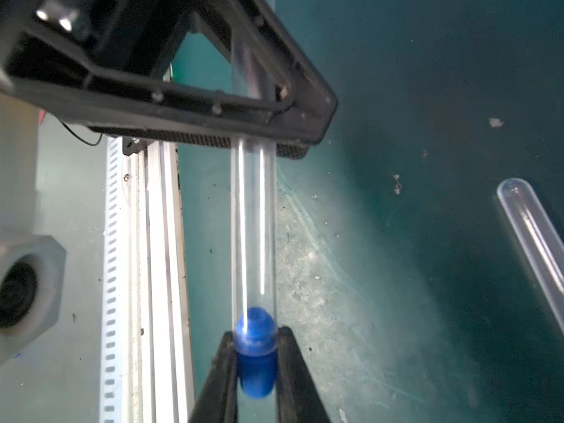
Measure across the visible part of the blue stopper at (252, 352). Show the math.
Physical size ≈ 1.2 cm
Edge pixels: (237, 353), (276, 352)
Apparent size = √((276 - 237)² + (353 - 352)²) = 39 px
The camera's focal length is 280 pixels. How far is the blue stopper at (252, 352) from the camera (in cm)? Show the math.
Distance from the camera = focal length · physical size / apparent size = 280 · 1.2 / 39 = 8.6 cm
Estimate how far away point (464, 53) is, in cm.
17.5
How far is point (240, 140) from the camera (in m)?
0.086
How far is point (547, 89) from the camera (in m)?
0.148
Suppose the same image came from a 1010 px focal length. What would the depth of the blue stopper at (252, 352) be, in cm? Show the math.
Distance from the camera = focal length · physical size / apparent size = 1010 · 1.2 / 39 = 31.1 cm
